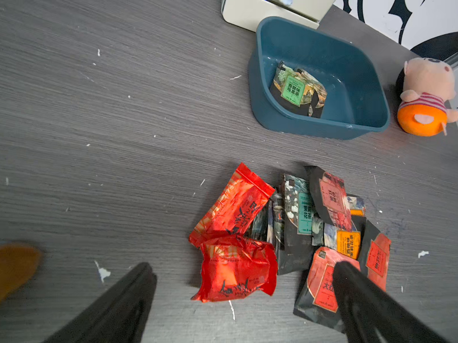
If a person has spotted the orange label located at (348, 239), is looking leftward in the picture the right advice for finding the red-labelled sachet located at (239, 262)? yes
After a horizontal flip of this photo, the gripper would be on which side of the teal label located at (304, 200): left or right? right
After a 90-degree counterclockwise rotation of the image, is the red-labelled sachet located at (239, 262) positioned below or above the orange label located at (348, 239)? below
